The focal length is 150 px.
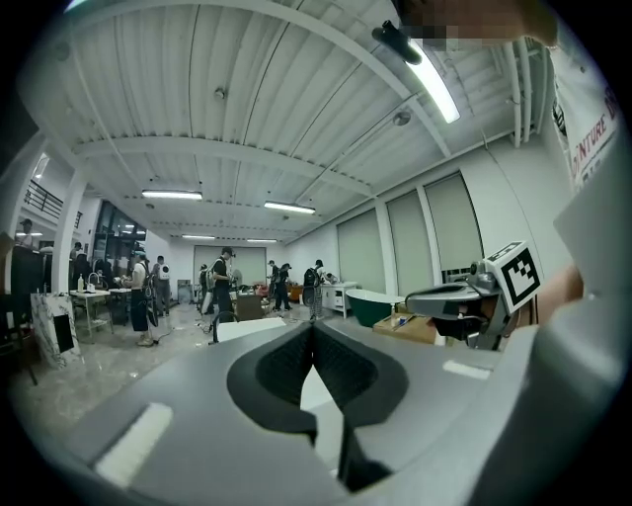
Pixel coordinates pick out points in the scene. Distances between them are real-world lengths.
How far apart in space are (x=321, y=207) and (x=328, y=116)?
2.708 m

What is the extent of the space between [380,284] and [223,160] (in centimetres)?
407.8

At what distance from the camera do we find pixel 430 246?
2403 mm

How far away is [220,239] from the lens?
5.435 metres

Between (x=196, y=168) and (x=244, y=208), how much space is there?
1.721m

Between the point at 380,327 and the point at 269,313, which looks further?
the point at 269,313

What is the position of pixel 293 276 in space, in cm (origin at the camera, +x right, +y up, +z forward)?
(-79.3, -116.8, 652.1)

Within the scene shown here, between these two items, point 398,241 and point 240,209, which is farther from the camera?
point 240,209

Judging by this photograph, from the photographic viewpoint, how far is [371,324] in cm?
262.2

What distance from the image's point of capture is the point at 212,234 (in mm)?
4802

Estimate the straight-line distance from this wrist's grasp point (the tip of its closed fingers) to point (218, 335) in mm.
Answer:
1657

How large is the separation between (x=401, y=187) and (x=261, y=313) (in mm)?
4004

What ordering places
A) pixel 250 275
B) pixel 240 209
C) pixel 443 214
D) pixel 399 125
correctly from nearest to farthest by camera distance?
pixel 399 125 → pixel 443 214 → pixel 240 209 → pixel 250 275

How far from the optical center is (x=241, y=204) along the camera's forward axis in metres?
3.532

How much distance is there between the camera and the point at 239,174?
241.2cm

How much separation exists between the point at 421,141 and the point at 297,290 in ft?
18.055

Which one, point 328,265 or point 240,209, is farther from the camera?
point 328,265

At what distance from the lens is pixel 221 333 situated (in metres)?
1.277

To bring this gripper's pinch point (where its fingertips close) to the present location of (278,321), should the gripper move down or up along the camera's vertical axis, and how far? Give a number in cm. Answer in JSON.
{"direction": "down", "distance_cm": 84.8}

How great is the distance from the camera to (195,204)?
10.133 feet

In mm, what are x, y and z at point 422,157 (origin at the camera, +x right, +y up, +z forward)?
(2007, 1680, 2075)

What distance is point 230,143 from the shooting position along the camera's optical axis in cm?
167.3

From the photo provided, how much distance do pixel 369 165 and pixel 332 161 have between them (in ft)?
2.356

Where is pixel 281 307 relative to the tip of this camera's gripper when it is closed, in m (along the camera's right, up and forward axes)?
(-0.975, -1.837, 4.510)

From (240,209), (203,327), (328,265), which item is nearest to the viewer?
(203,327)

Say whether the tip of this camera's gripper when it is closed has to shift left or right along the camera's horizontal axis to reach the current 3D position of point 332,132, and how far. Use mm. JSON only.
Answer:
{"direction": "right", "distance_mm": 277}

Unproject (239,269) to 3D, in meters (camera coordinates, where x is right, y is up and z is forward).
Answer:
(-2.849, -0.765, 5.524)
